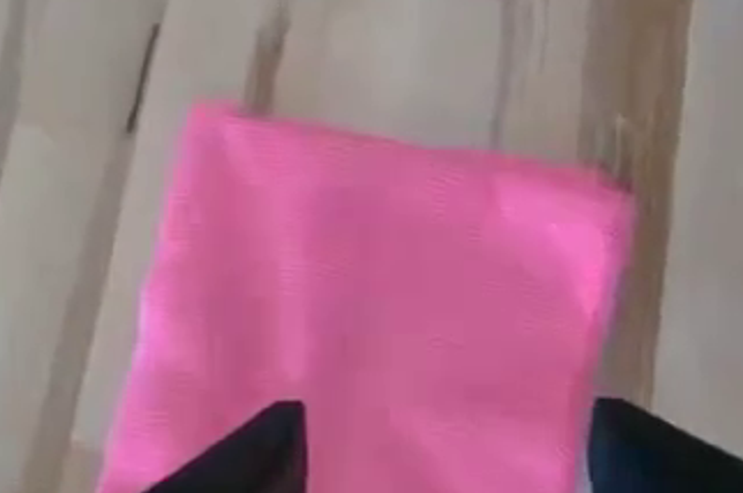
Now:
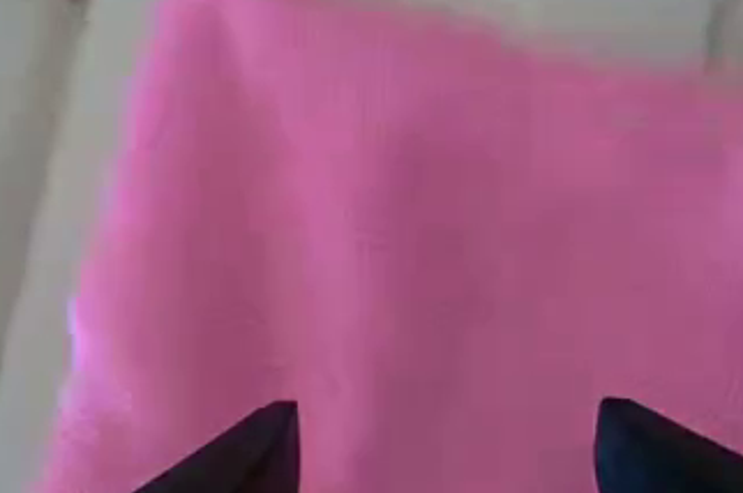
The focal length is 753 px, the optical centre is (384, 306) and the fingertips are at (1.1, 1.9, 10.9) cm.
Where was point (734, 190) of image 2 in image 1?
[502, 212]
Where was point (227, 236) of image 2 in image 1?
[230, 261]
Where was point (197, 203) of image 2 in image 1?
[212, 244]
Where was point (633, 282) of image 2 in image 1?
[452, 266]
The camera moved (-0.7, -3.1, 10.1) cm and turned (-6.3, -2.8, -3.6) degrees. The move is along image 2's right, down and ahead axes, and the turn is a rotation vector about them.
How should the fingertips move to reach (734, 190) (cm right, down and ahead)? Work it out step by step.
Same point in image 1: (502, 212)
Lens distortion: small
Corrected for the turn = (502, 212) rotated by (6.3, 2.8, 3.6) degrees = (551, 134)
Parallax in x = 551 - 734 = -183 px
Pixels from centre = 551 - 384 = 167 px
Depth = (focal length × move right - pixels from centre × move ahead) / parallax = (753 × (-0.7) - 167 × 10.1) / (-183) = (-527.1 - 1686.7) / (-183) = -2213.8 / (-183) = 12.1 cm
Right of the camera = (x - centre x) × depth / focal length = (734 - 384) × 12.1 / 753 = 5.6 cm
Down from the camera = (y - centre y) × depth / focal length = (190 - 306) × 12.1 / 753 = -1.9 cm
Offset = (right, down, depth) - fingertips = (5.6, -1.9, 12.1) - (1.1, 1.9, 10.9) = (4.5, -3.8, 1.2) cm
Between the fingers? no
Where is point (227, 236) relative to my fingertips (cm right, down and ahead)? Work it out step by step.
Same point in image 1: (230, 261)
Lens distortion: small
Corrected for the turn = (230, 261) rotated by (6.3, 2.8, 3.6) degrees = (272, 169)
Parallax in y = 169 - 236 = -67 px
Pixels from centre = 169 - 306 = -137 px
Depth = (focal length × move down - pixels from centre × move ahead) / parallax = (753 × (-3.1) - (-137) × 10.1) / (-67) = (-2334.3 - (-1383.7)) / (-67) = -950.6 / (-67) = 14.2 cm
Right of the camera = (x - centre x) × depth / focal length = (227 - 384) × 14.2 / 753 = -3.0 cm
Down from the camera = (y - centre y) × depth / focal length = (236 - 306) × 14.2 / 753 = -1.3 cm
Offset = (right, down, depth) - fingertips = (-3.0, -1.3, 14.2) - (1.1, 1.9, 10.9) = (-4.1, -3.2, 3.3) cm
Between the fingers? no
